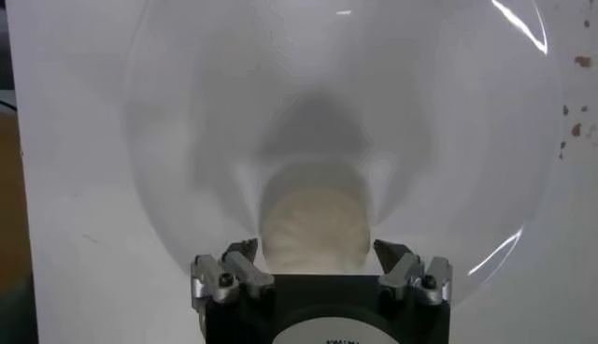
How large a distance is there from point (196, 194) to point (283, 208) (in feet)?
0.21

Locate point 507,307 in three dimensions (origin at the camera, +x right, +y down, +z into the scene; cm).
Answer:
(18.2, 11.6, 27.2)

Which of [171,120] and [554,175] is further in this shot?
[554,175]

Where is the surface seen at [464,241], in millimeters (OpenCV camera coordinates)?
(136, 55, 258)

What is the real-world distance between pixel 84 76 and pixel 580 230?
42.6 cm

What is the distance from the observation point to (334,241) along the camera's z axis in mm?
254

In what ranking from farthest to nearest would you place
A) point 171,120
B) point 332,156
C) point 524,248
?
point 524,248, point 332,156, point 171,120

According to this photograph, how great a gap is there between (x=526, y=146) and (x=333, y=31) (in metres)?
0.18

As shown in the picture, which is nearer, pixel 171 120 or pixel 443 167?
pixel 171 120

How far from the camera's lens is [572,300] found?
0.903 ft

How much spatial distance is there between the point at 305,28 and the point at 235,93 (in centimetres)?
7.0

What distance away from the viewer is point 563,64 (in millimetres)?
254

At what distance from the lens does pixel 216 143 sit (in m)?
0.23

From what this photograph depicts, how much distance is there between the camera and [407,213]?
251mm

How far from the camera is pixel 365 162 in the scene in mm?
245

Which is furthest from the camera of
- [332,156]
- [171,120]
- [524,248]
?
[524,248]

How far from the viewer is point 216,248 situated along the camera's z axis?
234 millimetres

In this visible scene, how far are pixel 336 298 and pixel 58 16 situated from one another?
0.27 metres

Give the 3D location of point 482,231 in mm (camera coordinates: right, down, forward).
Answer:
(151, 47, 258)

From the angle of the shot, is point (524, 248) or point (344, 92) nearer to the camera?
point (344, 92)

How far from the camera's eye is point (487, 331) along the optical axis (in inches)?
10.74

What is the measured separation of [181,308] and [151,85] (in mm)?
174

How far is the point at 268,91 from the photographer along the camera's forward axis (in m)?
0.23
